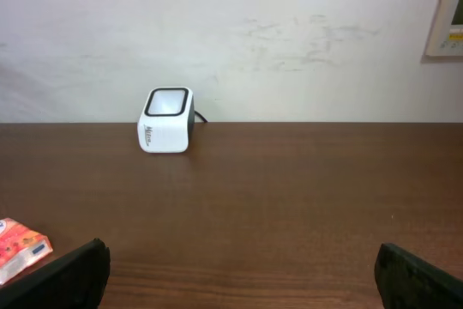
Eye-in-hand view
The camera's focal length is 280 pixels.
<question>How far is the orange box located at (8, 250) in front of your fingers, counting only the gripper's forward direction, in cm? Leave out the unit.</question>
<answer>14.3</answer>
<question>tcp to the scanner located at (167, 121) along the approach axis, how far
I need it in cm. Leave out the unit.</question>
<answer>39.3</answer>
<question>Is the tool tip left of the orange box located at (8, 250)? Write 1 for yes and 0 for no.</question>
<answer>0</answer>
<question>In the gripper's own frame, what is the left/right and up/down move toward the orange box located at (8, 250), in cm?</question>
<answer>24.1 left; 13.7 down</answer>
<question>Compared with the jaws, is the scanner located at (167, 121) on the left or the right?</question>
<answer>left</answer>
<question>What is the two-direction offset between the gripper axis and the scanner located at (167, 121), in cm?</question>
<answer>13.1 left; 8.0 down</answer>
